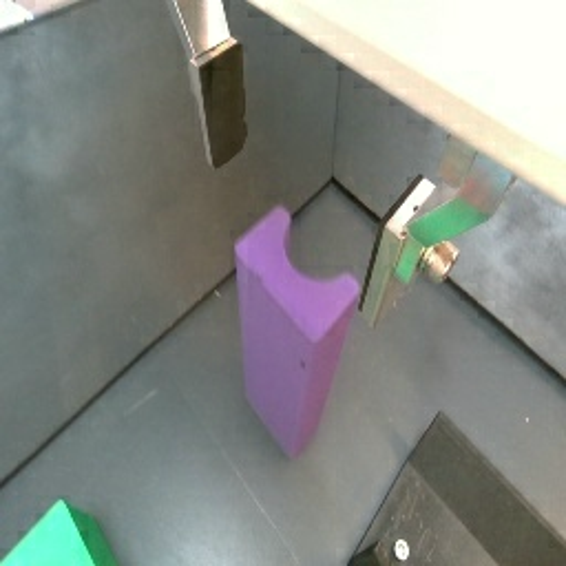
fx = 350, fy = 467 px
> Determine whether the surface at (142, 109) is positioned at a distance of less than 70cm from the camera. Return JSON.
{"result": true}
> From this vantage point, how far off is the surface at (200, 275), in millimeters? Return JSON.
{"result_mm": 334}
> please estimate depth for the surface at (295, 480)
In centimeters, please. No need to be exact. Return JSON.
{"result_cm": 27}
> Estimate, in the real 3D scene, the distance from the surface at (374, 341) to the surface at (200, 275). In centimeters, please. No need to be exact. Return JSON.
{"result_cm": 17}
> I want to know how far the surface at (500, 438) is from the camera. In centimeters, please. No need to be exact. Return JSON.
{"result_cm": 29}
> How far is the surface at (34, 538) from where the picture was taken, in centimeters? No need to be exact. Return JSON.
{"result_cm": 21}
